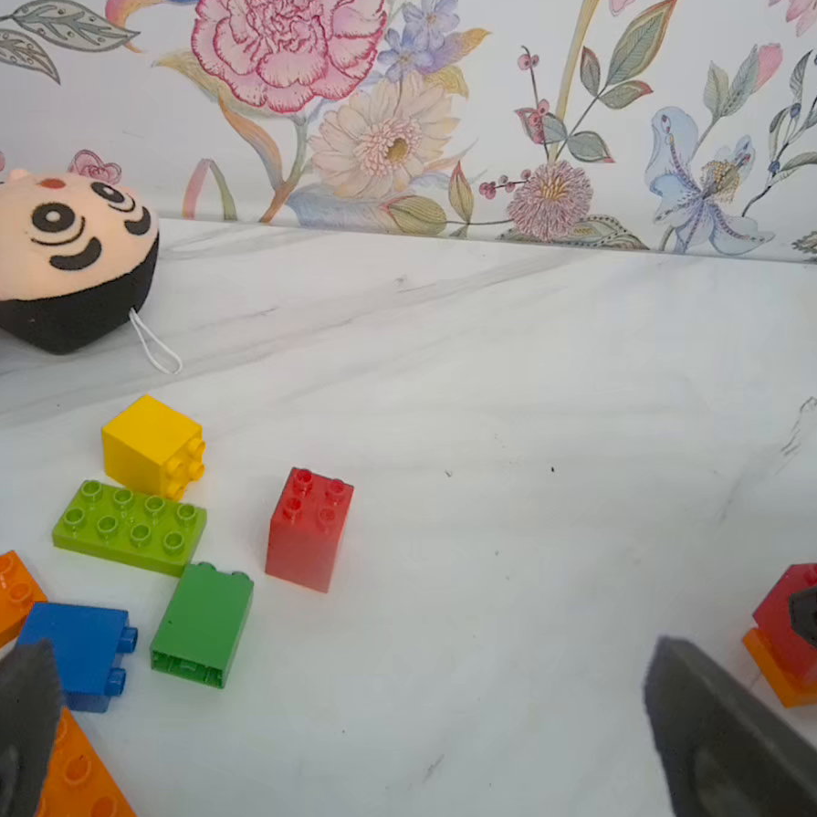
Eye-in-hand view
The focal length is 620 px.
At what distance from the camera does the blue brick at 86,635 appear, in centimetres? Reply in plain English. The camera is 24.1 centimeters from the blue brick at 86,635.
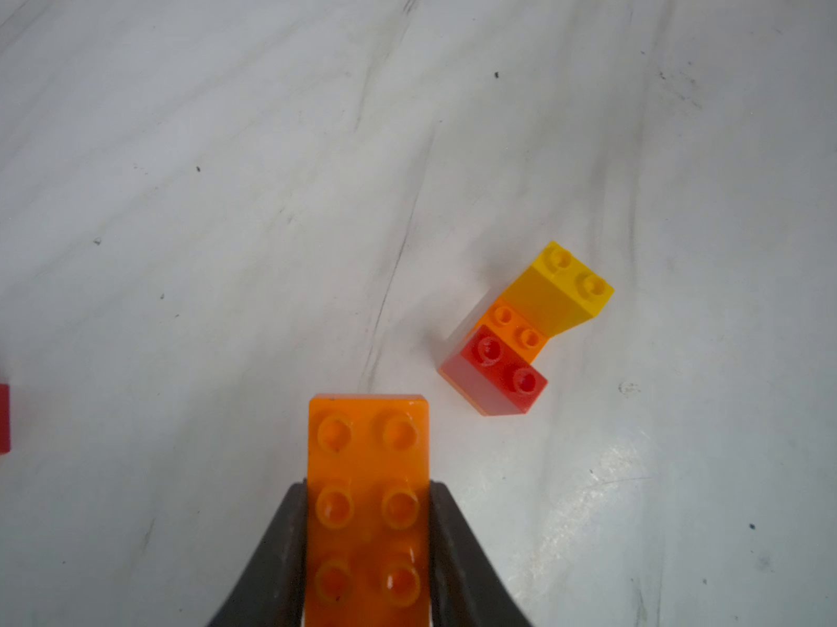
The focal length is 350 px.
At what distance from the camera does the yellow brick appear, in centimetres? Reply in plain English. The camera is 14.5 centimeters from the yellow brick.
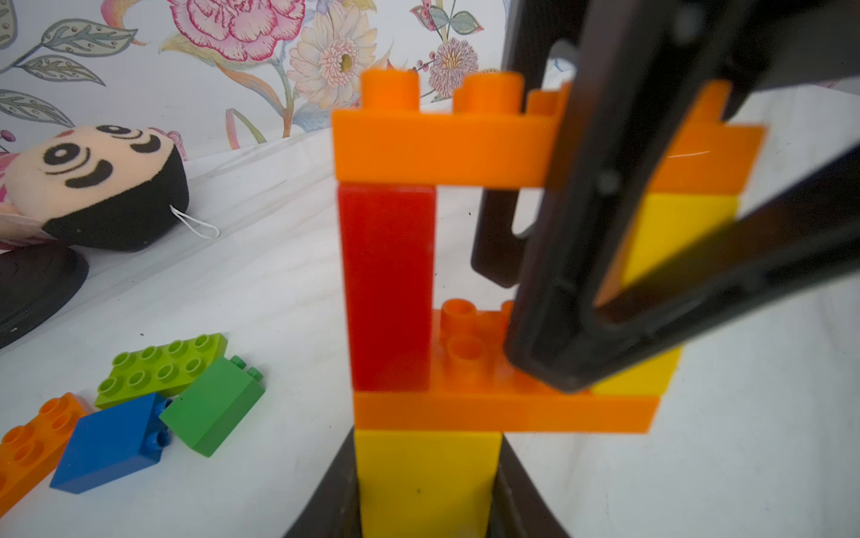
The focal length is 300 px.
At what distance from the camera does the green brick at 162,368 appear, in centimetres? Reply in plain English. The camera is 18.1 centimeters from the green brick at 162,368.
